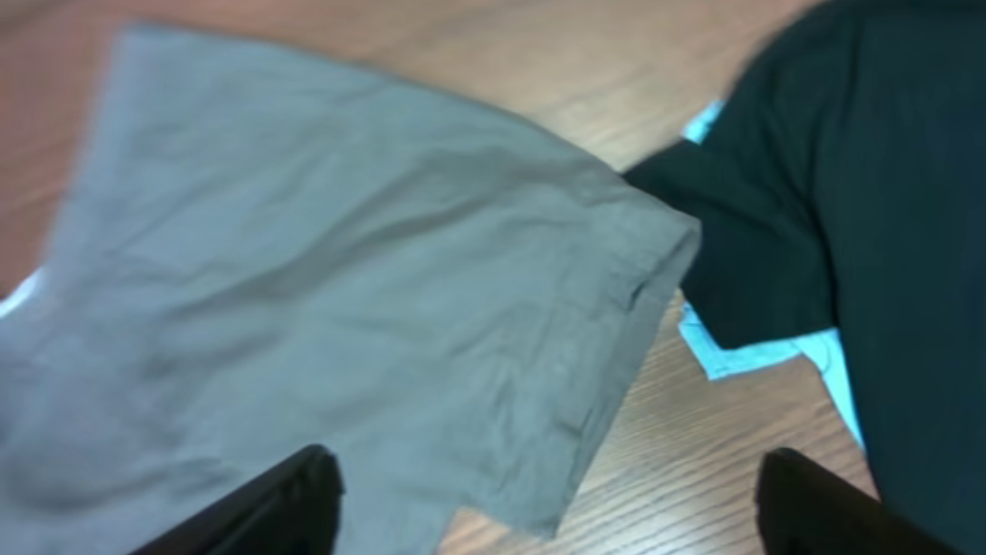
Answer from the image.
Estimate the distance from the fingertips to the grey fabric at column 358, row 274. Answer in inches. -> 15.3
